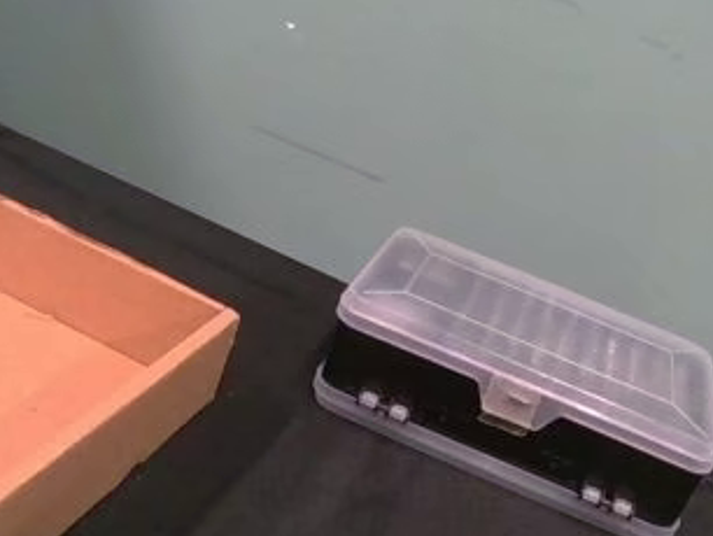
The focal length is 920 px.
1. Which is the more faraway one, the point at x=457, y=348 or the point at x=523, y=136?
point at x=523, y=136
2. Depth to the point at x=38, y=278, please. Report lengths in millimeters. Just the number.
363
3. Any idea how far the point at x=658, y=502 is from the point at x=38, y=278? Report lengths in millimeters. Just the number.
256
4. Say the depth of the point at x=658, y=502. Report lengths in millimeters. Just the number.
348
